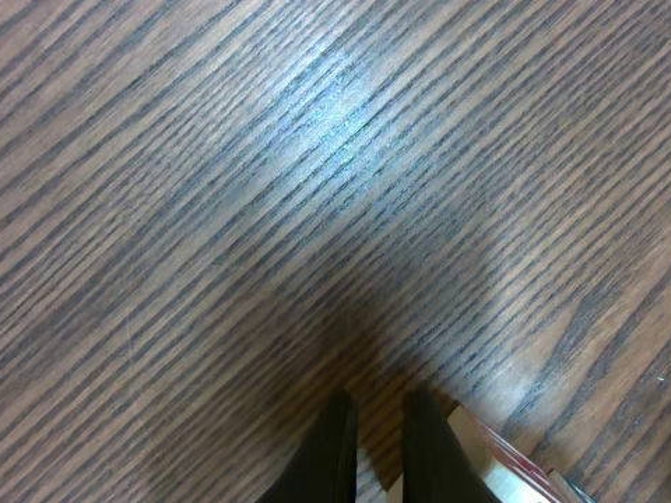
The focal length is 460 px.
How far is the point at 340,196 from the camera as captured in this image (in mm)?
113

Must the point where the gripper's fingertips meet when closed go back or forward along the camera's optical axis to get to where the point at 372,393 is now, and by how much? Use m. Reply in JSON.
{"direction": "forward", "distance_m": 0.019}

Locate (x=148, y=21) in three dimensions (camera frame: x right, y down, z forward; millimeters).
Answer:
(-45, -56, 115)

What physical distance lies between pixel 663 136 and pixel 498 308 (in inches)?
2.40

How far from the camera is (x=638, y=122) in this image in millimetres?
108

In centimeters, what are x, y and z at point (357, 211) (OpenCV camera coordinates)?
(0.6, -1.0, 11.3)

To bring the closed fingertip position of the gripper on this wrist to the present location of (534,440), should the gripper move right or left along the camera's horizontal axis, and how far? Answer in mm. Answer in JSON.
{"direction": "right", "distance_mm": 44}

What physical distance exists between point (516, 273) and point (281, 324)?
0.060 m

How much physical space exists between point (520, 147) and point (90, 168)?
0.106 meters

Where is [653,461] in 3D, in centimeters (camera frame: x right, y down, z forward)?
(8.3, 5.5, 11.0)

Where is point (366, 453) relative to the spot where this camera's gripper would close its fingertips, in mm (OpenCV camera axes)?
(1, 17, 19)

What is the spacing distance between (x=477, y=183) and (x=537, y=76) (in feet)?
0.102

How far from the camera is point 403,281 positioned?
113 mm

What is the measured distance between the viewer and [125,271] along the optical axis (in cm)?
11.6

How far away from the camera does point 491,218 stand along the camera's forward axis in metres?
0.111

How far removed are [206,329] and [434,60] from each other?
0.087m

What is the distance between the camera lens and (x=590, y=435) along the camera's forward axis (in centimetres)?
11.1

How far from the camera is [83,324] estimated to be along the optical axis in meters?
0.117

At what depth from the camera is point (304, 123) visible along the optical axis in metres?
0.113

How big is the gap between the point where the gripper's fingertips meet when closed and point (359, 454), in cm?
2.6

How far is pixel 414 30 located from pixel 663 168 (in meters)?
0.072

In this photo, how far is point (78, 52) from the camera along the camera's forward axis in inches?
4.55
